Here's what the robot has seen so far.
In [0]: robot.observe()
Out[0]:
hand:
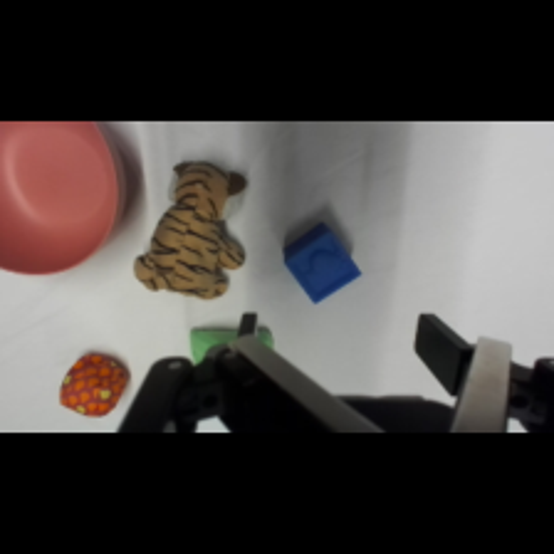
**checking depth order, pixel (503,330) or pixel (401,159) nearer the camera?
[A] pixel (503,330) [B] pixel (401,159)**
[B] pixel (401,159)

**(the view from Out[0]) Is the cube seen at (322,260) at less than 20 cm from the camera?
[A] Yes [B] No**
[B] No

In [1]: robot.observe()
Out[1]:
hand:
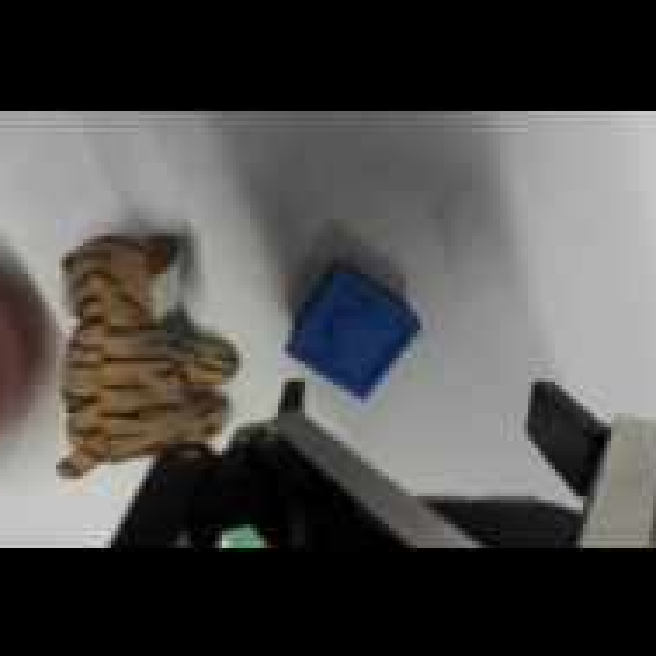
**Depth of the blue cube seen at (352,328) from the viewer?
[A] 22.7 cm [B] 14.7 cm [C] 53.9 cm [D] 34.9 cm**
[A] 22.7 cm

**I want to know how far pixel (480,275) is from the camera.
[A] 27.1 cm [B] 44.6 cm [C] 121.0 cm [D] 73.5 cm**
[A] 27.1 cm

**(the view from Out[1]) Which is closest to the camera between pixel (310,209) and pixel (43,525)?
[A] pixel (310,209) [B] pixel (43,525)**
[A] pixel (310,209)

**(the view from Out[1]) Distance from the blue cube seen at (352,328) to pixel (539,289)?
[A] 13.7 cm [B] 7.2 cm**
[A] 13.7 cm

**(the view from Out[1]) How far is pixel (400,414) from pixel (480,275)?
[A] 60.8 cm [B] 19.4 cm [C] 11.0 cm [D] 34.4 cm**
[C] 11.0 cm

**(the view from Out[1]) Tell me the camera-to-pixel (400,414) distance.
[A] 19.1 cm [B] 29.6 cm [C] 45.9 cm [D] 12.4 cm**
[B] 29.6 cm

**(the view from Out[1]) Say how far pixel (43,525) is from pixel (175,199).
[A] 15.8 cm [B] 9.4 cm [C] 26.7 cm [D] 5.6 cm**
[C] 26.7 cm

